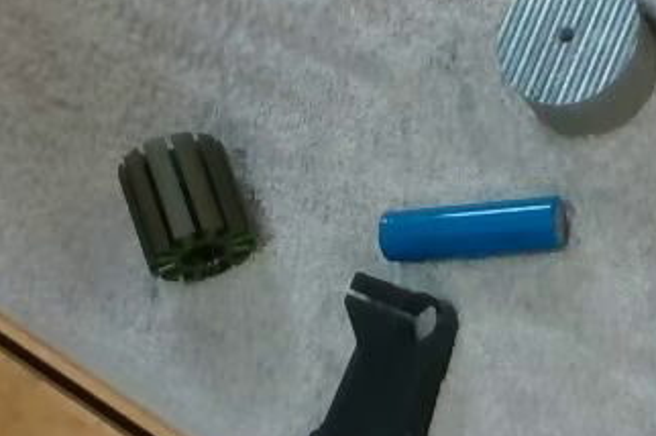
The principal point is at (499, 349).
Operator: I need the 3D location of the loose blue cylinder in the camera's coordinate frame (x right, y down, z forward). What is it in cm?
Robot: (-1.0, -4.1, 42.1)
Operator: Report the vector from the camera to the black bracket as three numbers in cm, with axes x right, y down, z forward.
Robot: (-4.1, 2.5, 42.2)
